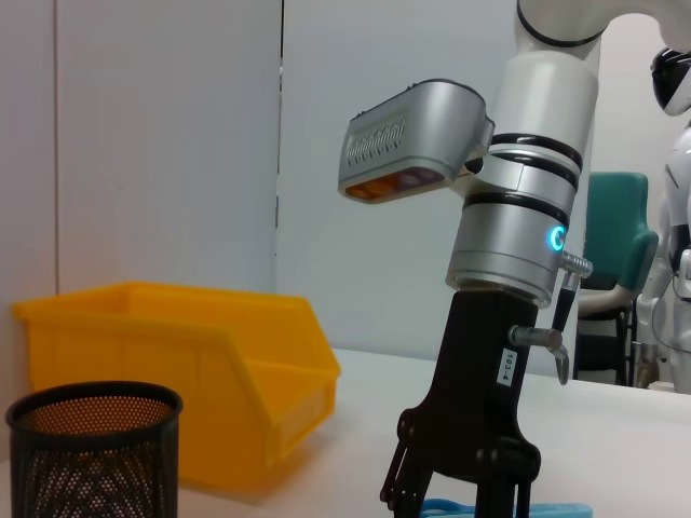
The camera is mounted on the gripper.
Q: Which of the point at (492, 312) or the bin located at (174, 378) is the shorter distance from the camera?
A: the point at (492, 312)
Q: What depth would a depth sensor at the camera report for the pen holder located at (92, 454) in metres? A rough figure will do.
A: approx. 0.29 meters
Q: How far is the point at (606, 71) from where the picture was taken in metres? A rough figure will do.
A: approx. 2.34 meters
